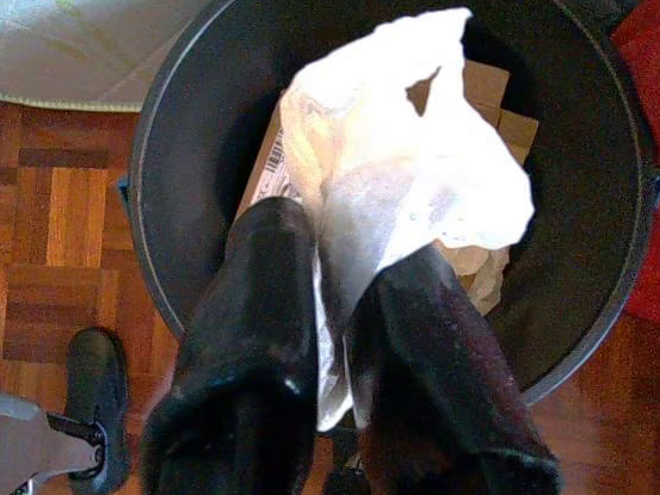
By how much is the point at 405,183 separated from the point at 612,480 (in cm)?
66.6

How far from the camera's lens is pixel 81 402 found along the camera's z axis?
54.8 centimetres

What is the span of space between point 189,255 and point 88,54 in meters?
0.252

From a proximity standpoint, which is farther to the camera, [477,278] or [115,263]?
[115,263]

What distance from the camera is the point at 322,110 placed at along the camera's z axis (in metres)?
0.083

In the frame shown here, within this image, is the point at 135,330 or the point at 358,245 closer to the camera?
the point at 358,245

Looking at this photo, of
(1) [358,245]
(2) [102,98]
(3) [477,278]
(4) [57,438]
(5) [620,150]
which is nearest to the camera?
(1) [358,245]

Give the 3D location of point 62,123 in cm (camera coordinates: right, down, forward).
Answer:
(-34.8, -16.1, 61.0)

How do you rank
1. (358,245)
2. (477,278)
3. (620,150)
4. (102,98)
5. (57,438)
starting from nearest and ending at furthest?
(358,245) → (620,150) → (477,278) → (57,438) → (102,98)

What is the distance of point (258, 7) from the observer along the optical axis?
0.295 meters

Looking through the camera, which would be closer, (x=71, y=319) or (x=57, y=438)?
(x=57, y=438)

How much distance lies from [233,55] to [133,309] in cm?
39.8

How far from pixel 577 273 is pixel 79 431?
0.501 m

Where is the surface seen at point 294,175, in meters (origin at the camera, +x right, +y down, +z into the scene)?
(-0.006, -0.013, 0.085)

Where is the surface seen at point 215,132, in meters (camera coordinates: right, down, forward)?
(-0.084, -0.083, 0.348)

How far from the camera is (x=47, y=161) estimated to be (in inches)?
24.05

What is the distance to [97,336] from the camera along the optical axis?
1.898 feet

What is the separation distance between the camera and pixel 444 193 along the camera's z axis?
0.221 feet

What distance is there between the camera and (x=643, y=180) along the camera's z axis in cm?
25.8

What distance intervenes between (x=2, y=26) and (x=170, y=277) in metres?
0.285

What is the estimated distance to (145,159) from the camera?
0.907 ft

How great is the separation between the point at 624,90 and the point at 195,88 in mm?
247

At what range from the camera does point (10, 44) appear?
1.386ft
